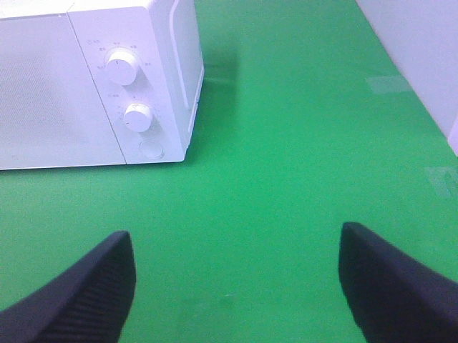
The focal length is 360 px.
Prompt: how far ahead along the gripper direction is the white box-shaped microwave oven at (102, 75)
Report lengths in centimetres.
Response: ~35.5 centimetres

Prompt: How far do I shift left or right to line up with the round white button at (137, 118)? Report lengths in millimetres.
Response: 113 millimetres left

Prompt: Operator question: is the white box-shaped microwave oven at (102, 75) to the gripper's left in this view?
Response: yep

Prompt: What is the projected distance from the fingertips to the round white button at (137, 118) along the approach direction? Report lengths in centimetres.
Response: ~35.9 centimetres

